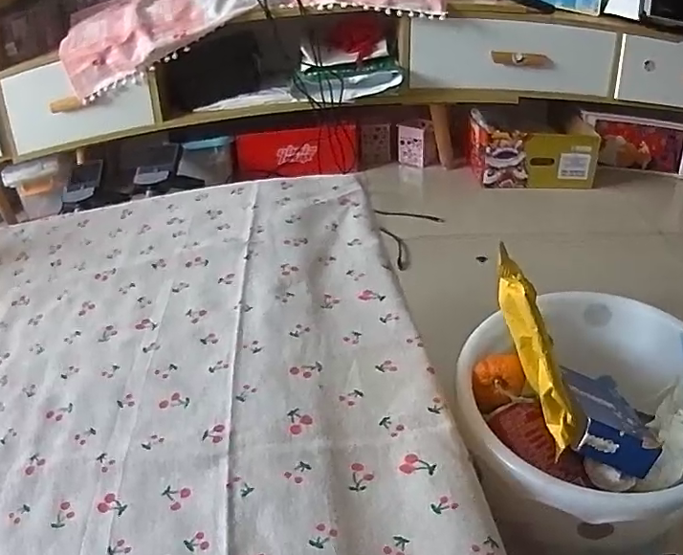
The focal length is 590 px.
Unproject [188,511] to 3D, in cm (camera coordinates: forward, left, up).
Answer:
(25.7, 7.5, -10.7)

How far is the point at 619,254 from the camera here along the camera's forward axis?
1040 millimetres

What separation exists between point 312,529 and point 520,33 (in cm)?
119.7

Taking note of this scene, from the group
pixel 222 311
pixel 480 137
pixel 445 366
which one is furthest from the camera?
pixel 480 137

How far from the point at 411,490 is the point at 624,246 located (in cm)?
96.4

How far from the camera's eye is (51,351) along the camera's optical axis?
38.0 cm

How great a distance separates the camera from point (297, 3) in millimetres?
1139

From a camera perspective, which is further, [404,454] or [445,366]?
[445,366]

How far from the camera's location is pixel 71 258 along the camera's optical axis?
0.49 metres

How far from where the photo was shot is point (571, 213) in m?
1.18

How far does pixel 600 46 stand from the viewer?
3.850 ft

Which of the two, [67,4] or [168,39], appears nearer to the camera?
[168,39]

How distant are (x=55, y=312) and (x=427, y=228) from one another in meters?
0.82

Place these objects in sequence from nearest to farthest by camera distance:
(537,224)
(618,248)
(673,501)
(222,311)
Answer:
(673,501), (222,311), (618,248), (537,224)

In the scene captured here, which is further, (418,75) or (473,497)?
(418,75)

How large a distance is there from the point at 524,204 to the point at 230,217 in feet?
2.84

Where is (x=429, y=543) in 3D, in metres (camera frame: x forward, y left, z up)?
(0.236, -0.037, -0.116)

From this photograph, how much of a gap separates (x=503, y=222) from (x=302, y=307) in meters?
0.84

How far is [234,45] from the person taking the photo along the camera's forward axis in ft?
4.17

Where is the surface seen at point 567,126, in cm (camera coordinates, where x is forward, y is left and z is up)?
(138.2, -54.9, 40.0)

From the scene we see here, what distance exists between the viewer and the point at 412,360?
13.58 inches

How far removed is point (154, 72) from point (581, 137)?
0.94 meters

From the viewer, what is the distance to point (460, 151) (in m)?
1.38
